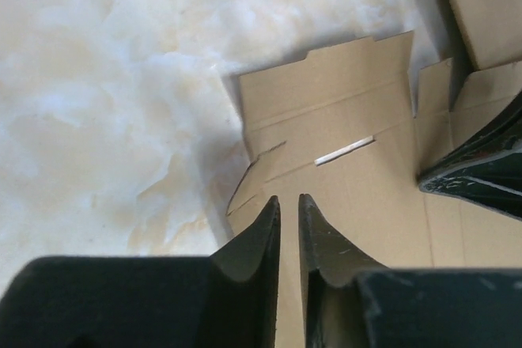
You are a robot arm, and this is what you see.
After spinning the image a full circle, would the cardboard @ (x=519, y=11) lie right or left of centre?
=> right
Which half of the photo should I crop off to keep the part of the cardboard @ (x=519, y=11), right or left?
=> left
